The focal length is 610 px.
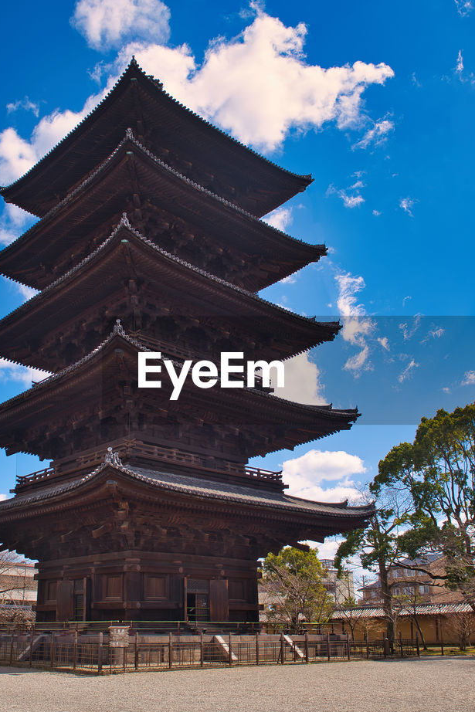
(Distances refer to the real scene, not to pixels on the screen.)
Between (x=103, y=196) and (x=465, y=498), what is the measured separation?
26.8m

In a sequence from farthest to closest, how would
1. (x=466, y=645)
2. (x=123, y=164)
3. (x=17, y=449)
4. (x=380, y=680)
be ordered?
(x=466, y=645) > (x=17, y=449) > (x=123, y=164) > (x=380, y=680)

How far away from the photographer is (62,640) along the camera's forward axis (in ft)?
55.0

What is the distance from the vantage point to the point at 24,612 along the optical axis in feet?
153

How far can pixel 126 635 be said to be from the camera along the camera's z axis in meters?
16.5

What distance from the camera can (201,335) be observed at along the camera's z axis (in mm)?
25404

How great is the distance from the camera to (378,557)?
118 ft

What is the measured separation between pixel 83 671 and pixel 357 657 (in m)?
14.1

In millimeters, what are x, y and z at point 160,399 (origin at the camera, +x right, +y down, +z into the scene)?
(-2819, 1582, 22011)

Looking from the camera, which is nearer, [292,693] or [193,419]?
[292,693]

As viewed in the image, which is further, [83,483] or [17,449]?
[17,449]

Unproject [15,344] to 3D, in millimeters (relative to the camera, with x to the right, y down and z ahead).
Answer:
(-10181, -522, 27356)

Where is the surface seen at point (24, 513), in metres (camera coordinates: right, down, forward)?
(-7.56, 5.56, 21.08)

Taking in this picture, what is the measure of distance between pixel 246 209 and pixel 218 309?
8.40m

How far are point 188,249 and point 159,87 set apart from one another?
6452 millimetres

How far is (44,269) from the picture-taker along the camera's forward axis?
2813 centimetres

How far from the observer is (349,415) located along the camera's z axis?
26.5m

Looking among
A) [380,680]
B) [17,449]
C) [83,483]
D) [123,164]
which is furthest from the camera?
[17,449]

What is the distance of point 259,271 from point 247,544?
12.6 m

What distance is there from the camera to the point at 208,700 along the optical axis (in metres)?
10.6

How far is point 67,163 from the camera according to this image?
26.9 metres

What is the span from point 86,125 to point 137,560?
1724cm

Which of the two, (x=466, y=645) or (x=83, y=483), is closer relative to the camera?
(x=83, y=483)
